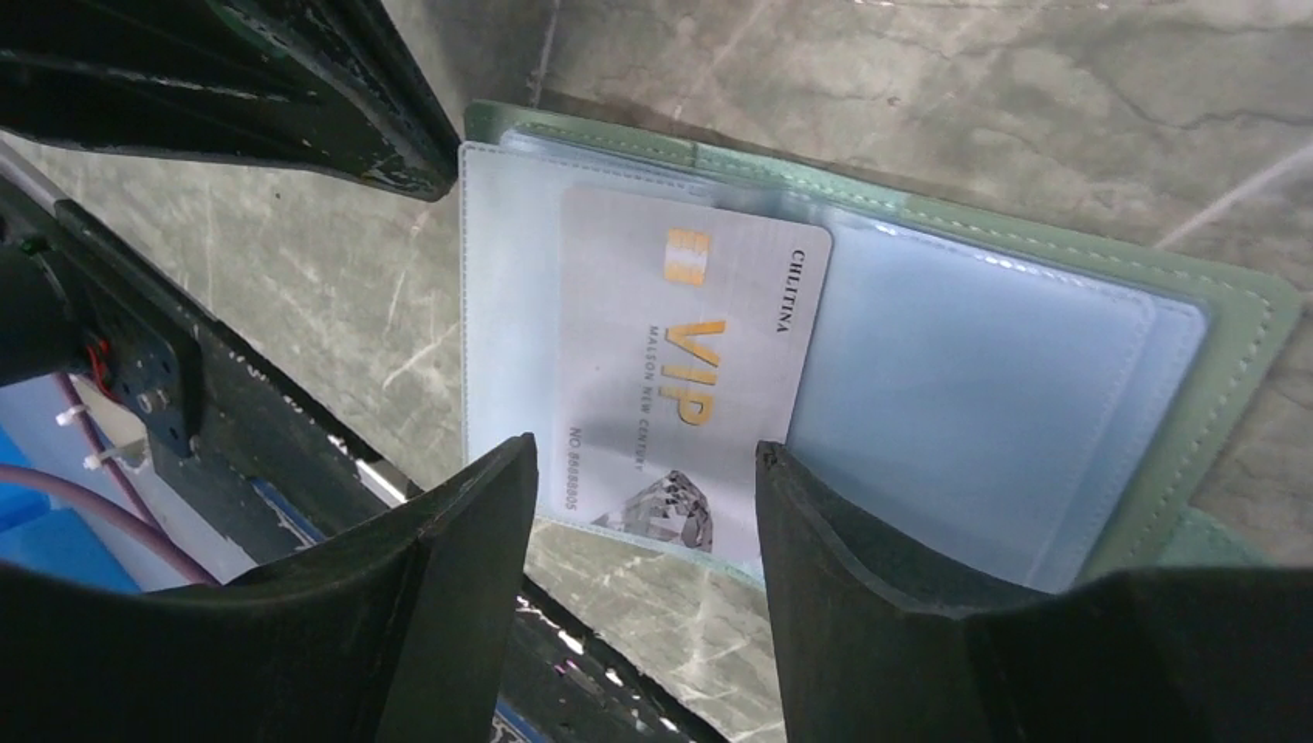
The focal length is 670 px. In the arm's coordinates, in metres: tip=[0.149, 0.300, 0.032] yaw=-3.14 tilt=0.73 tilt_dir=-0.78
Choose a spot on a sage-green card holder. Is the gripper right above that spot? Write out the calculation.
Sage-green card holder: pixel (1223, 333)
Spot straight below the gripper: (670, 432)
Error right in the image ≈ 0.097 m
Error up in the image ≈ 0.038 m
Image right, in the arm's axes = (cos(yaw), sin(yaw)) = (cos(-3.14), sin(-3.14)) = (-1.000, -0.002)
Image up, in the arm's axes = (-sin(yaw), cos(yaw)) = (0.002, -1.000)
Move = error right × image right + error up × image up = 0.097 × (-1.000, -0.002) + 0.038 × (0.002, -1.000) = (-0.097, -0.038) m
Goal = tip + move = (0.149, 0.300) + (-0.097, -0.038) = (0.052, 0.262) m
Distance to move = √((-0.097)² + (-0.038)²) = 0.104 m
Lined up (within 0.02 m)? 0.104 ≥ 0.02, so no
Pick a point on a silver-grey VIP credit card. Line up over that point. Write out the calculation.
Silver-grey VIP credit card: pixel (682, 364)
Spot straight below the gripper: (670, 432)
Error right in the image ≈ 0.003 m
Error up in the image ≈ 0.017 m
Image right, in the arm's axes = (cos(yaw), sin(yaw)) = (cos(-3.14), sin(-3.14)) = (-1.000, -0.002)
Image up, in the arm's axes = (-sin(yaw), cos(yaw)) = (0.002, -1.000)
Move = error right × image right + error up × image up = 0.003 × (-1.000, -0.002) + 0.017 × (0.002, -1.000) = (-0.003, -0.017) m
Goal = tip + move = (0.149, 0.300) + (-0.003, -0.017) = (0.146, 0.283) m
Distance to move = √((-0.003)² + (-0.017)²) = 0.017 m
Lined up to begin with (within 0.02 m)? 0.017 < 0.02, so yes
